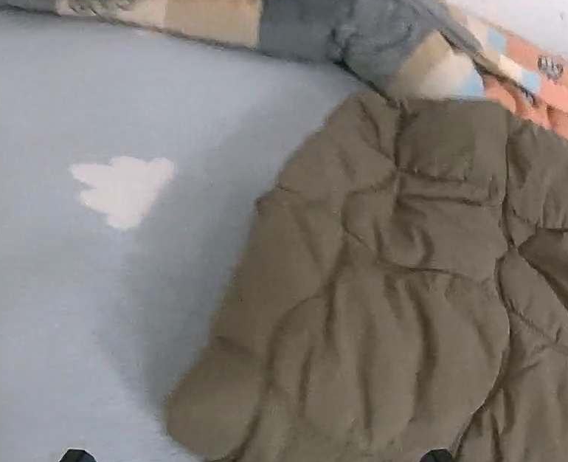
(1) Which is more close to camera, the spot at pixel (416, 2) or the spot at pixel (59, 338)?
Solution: the spot at pixel (59, 338)
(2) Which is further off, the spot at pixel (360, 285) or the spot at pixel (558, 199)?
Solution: the spot at pixel (558, 199)
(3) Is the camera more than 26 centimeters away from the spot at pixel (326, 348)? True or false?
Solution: false
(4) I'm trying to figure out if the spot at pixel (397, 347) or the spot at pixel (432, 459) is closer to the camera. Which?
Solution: the spot at pixel (432, 459)
